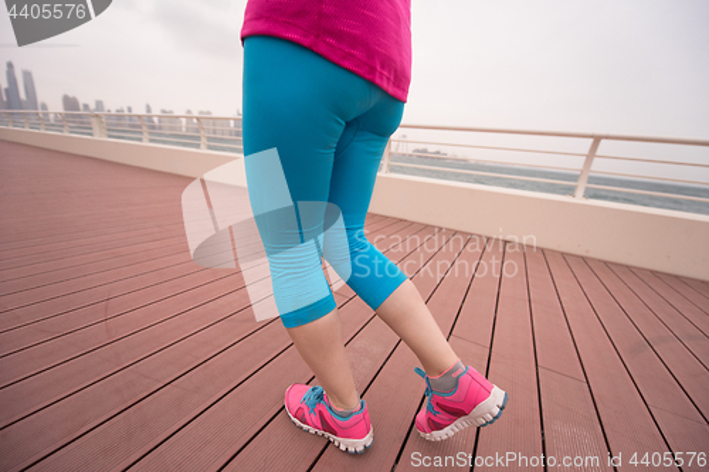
What's the camera depth reading for the blue capri leggings? [inches]
23.7 inches
How much distance separates the camera from the pink running shoe @ (460, 406)? [inches]
29.3 inches
